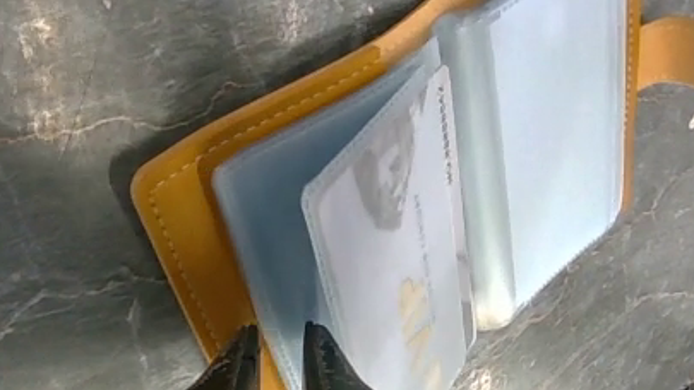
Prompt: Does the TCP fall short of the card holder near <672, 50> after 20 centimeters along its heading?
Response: no

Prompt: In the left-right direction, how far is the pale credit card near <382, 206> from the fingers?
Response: right by 2.2 centimeters

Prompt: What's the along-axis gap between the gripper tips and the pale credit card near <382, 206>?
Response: 2.0 centimeters

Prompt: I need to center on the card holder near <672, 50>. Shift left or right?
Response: right

